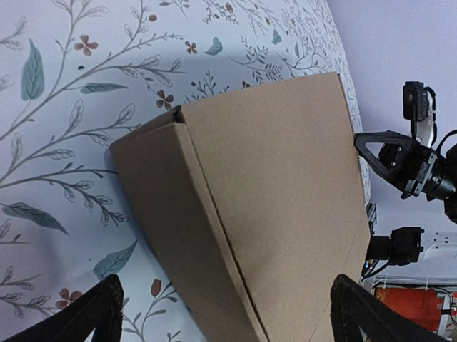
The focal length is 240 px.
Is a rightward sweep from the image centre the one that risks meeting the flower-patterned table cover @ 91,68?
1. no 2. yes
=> 1.
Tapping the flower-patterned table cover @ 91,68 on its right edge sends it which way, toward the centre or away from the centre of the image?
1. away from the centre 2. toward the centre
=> 1.
